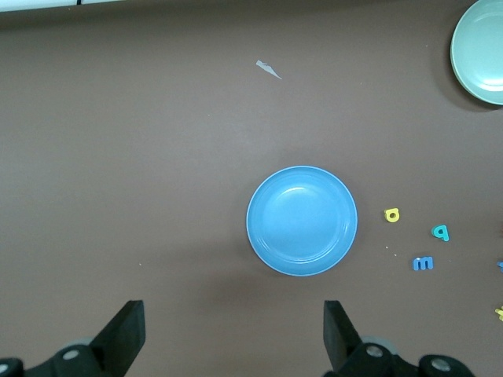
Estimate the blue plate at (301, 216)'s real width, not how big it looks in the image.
19.7 cm
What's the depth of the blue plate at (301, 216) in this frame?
55.8 cm
